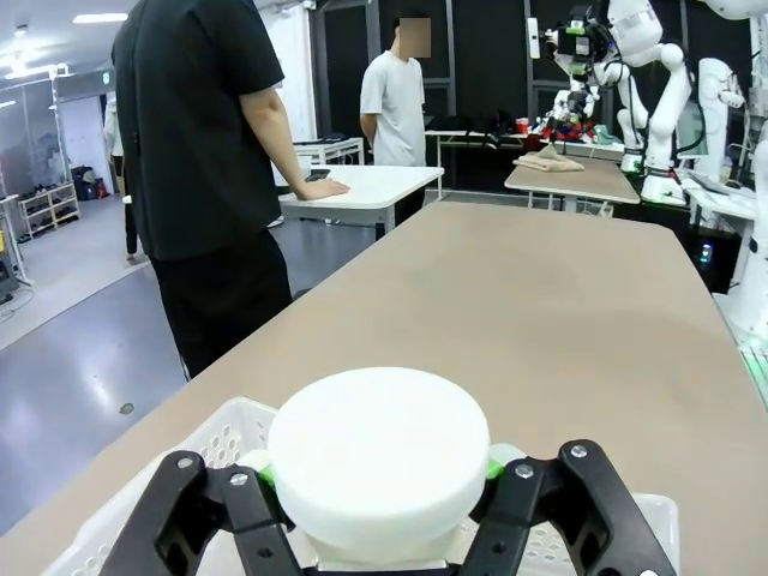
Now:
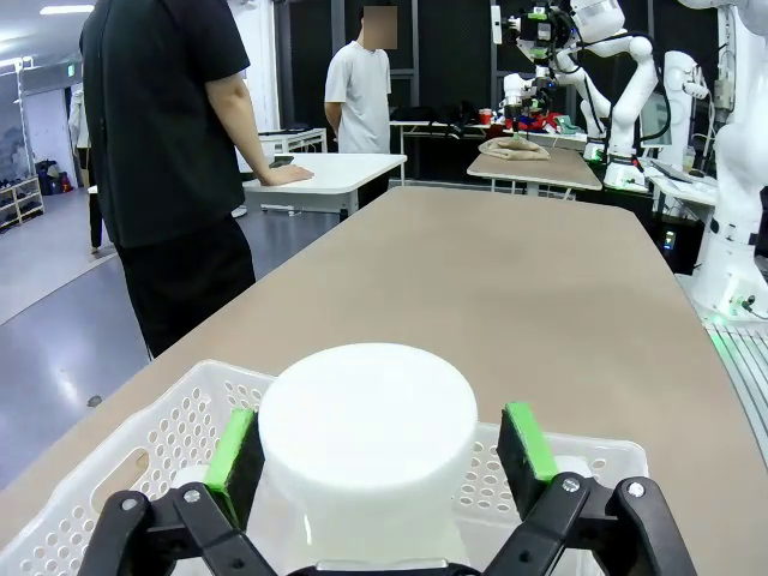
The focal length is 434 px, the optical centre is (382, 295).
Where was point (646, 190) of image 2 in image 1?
[683, 203]
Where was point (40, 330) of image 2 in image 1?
[74, 335]
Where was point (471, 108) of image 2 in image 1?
[507, 118]
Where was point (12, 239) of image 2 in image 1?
[47, 243]
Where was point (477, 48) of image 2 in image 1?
[513, 56]
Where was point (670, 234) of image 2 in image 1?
[706, 247]
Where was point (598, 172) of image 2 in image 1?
[635, 184]
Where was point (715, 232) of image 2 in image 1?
[754, 251]
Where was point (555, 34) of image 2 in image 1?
[593, 48]
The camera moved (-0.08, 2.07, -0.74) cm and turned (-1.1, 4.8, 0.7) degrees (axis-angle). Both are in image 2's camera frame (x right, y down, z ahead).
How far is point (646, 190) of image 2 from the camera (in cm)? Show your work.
Match in image 1: (683, 203)
Lens distortion: too large to triangulate
Estimated depth ≈ 169.1 cm
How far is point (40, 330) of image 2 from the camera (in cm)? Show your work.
Match in image 1: (74, 335)
Lens distortion: too large to triangulate
Estimated depth ≈ 229.7 cm
